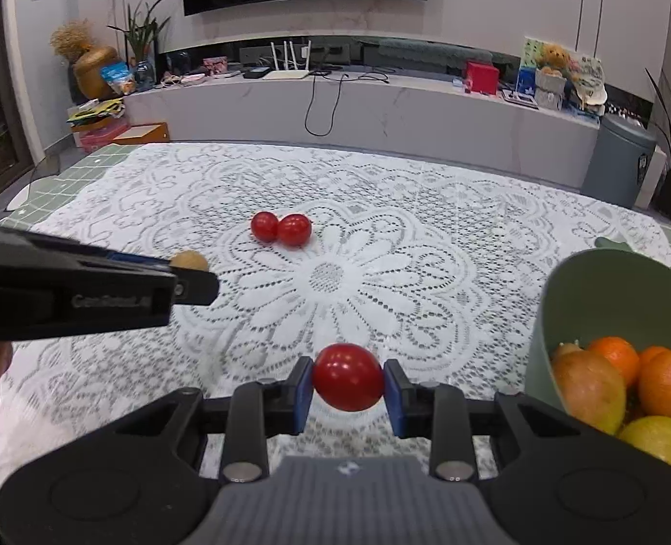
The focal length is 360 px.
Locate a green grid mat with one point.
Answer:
(79, 174)

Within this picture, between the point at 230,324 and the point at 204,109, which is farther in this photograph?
the point at 204,109

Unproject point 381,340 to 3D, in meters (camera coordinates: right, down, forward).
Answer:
(0.033, 0.049, 0.258)

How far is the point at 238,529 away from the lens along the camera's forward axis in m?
0.043

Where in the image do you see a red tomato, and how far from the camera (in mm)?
(348, 377), 128 mm

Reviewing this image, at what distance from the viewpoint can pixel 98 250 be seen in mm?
167

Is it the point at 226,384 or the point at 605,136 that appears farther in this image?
the point at 605,136

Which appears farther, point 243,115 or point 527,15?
point 243,115

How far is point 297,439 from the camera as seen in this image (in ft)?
0.663

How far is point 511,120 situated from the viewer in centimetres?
127.5

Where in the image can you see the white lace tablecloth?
(355, 285)

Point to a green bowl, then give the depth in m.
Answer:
(597, 295), 0.216 m

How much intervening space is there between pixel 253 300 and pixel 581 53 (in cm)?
178.9

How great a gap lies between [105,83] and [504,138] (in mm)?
2254

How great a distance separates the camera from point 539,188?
44.1 centimetres

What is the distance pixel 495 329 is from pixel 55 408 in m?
0.351

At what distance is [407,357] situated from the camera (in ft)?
0.806

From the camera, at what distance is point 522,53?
4.184 feet

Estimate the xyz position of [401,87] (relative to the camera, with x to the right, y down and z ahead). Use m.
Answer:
(0.263, -0.760, 1.338)

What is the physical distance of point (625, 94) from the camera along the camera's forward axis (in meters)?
1.179

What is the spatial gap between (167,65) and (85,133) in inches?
25.90
